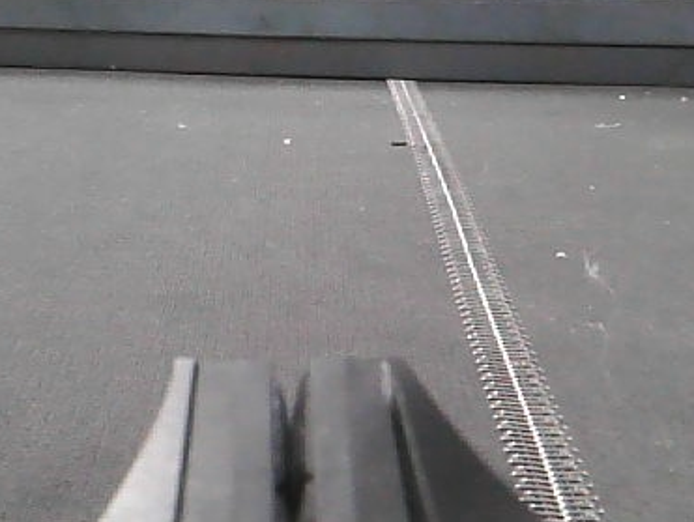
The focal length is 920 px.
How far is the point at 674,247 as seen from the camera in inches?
22.62

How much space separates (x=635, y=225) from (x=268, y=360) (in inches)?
11.26

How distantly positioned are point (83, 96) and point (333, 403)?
2.634 feet

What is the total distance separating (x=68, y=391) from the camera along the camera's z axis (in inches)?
15.71

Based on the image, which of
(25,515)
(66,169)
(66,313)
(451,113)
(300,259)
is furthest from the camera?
(451,113)

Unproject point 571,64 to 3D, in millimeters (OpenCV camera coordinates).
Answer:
(232, -204, 964)

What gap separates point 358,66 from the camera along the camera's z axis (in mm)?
942

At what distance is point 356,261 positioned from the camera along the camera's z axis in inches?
20.82

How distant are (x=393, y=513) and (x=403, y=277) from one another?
426mm

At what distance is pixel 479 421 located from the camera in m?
0.405

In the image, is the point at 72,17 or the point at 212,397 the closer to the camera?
the point at 212,397

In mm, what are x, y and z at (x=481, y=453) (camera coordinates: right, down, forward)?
(56, 80, 404)

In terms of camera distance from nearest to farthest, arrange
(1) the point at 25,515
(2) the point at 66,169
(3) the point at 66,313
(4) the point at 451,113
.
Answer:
(1) the point at 25,515 → (3) the point at 66,313 → (2) the point at 66,169 → (4) the point at 451,113

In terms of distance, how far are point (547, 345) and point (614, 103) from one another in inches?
19.38

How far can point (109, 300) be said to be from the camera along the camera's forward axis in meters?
0.474

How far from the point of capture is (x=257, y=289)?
0.490 metres

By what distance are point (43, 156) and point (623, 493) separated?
1.616ft

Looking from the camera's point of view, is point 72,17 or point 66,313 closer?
point 66,313

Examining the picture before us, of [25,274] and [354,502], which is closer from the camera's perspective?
[354,502]

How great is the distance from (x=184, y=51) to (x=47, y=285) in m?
0.521

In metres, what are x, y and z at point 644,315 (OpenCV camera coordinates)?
(0.151, 0.027, 0.492)

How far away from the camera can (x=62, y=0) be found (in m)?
0.923

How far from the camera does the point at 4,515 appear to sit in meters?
0.331
